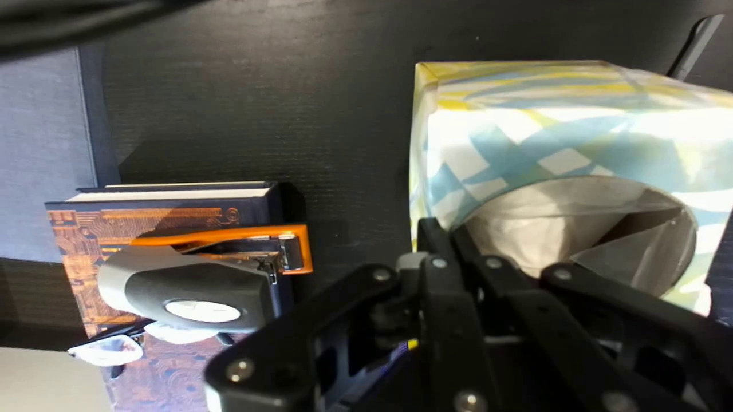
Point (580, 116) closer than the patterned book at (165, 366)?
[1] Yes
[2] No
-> [1]
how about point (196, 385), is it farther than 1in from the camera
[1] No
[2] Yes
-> [2]
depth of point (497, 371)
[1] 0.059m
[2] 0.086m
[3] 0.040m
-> [2]
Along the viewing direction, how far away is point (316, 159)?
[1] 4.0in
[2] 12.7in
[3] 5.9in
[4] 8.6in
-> [2]
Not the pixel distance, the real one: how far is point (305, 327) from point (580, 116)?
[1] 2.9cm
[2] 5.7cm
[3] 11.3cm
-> [3]
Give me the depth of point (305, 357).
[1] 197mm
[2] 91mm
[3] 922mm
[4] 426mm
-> [2]
